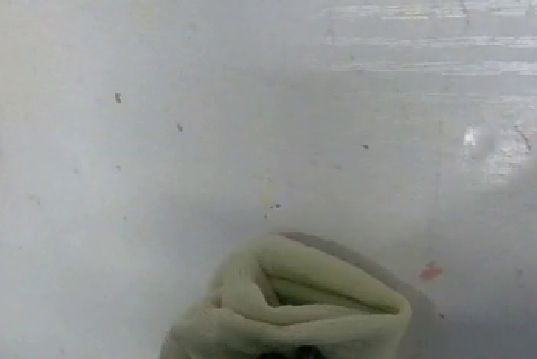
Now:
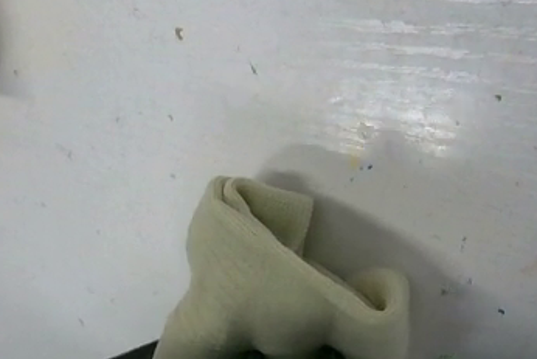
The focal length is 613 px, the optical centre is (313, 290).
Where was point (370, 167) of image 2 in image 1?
[278, 205]
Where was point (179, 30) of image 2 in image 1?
[118, 95]
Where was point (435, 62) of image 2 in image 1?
[315, 119]
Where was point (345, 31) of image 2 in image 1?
[245, 95]
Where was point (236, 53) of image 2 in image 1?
[164, 114]
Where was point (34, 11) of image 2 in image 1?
out of view
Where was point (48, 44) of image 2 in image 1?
[13, 107]
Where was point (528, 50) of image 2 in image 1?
[381, 108]
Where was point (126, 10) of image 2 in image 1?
[74, 79]
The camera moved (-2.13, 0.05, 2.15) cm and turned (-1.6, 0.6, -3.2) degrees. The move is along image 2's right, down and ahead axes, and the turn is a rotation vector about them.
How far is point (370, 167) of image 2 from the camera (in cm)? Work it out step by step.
In image 1: (278, 205)
Lens distortion: small
Corrected for the turn = (278, 205) rotated by (1.6, -0.6, 3.2) degrees = (277, 185)
Parallax in x = 277 - 370 = -93 px
Pixels from centre = 277 - 313 = -36 px
Depth = (focal length × move right - pixels from centre × move ahead) / parallax = (613 × (-2.13) - (-36) × 2.15) / (-93) = (-1305.69 - (-77.4)) / (-93) = -1228.29 / (-93) = 13.2 cm
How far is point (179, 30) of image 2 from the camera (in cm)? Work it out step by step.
In image 1: (118, 95)
Lens distortion: small
Corrected for the turn = (118, 95) rotated by (1.6, -0.6, 3.2) degrees = (121, 64)
Parallax in x = 121 - 179 = -58 px
Pixels from centre = 121 - 313 = -192 px
Depth = (focal length × move right - pixels from centre × move ahead) / parallax = (613 × (-2.13) - (-192) × 2.15) / (-58) = (-1305.69 - (-412.8)) / (-58) = -892.89 / (-58) = 15.4 cm
